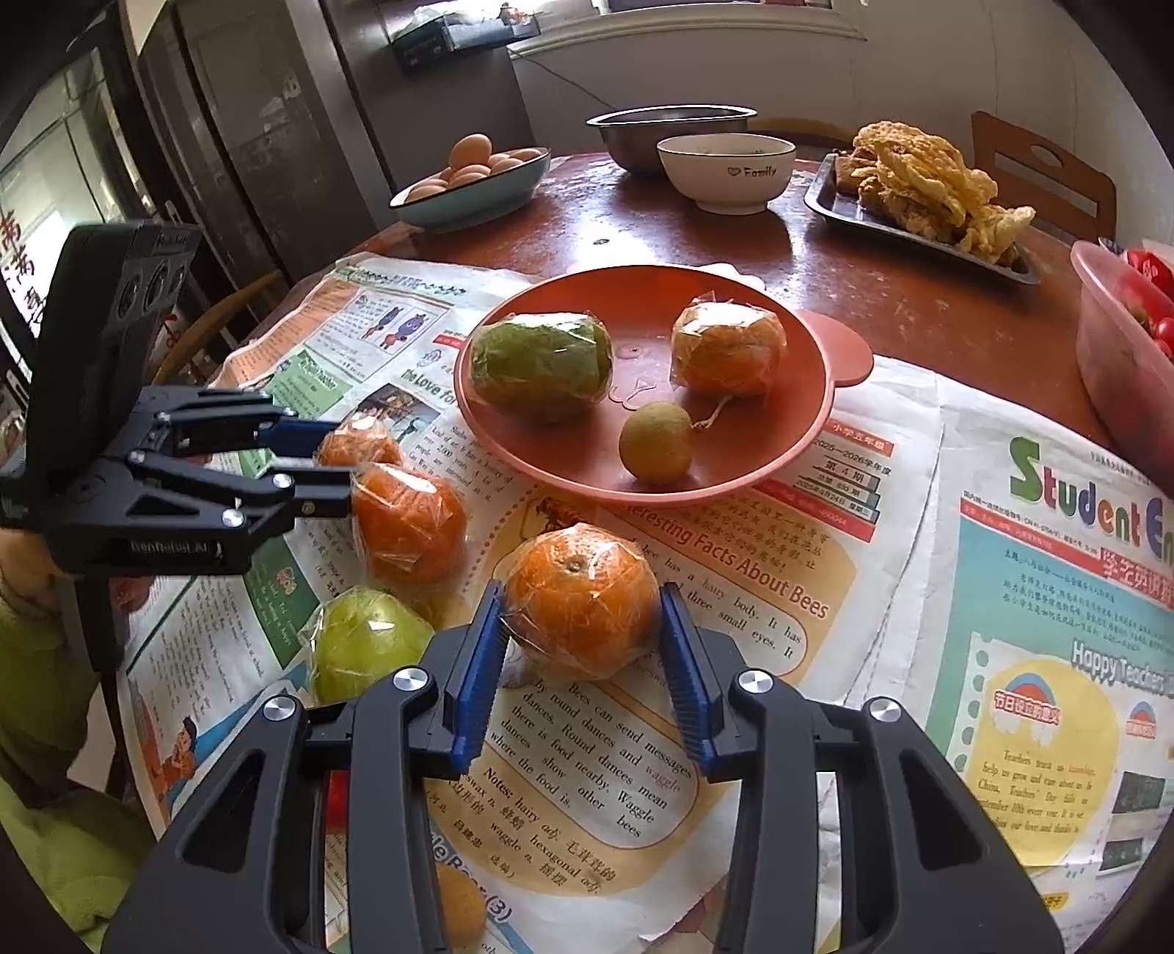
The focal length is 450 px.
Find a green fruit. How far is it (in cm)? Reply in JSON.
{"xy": [536, 365], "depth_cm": 15.0}
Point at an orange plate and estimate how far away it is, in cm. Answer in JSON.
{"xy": [756, 435], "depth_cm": 15.1}
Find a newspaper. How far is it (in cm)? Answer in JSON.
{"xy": [585, 823], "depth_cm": 9.5}
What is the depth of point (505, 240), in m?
0.348
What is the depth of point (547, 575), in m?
0.104
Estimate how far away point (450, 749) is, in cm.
6.3
